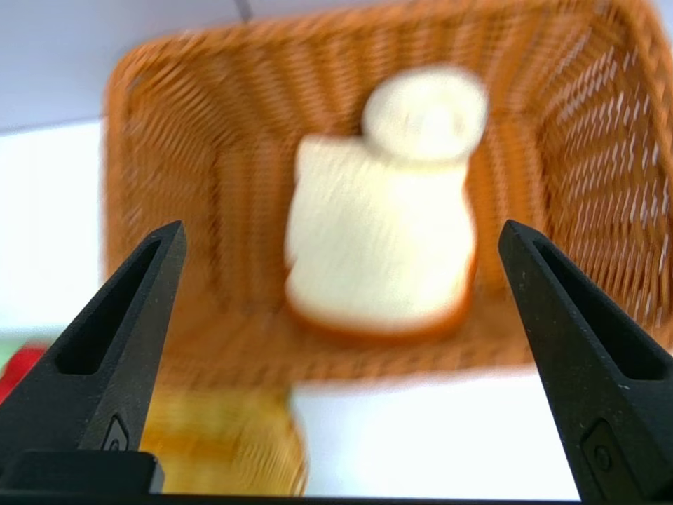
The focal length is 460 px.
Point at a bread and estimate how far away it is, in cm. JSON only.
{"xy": [380, 232], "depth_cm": 24.3}
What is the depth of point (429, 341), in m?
0.218
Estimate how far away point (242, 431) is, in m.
0.282
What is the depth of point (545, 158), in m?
0.294
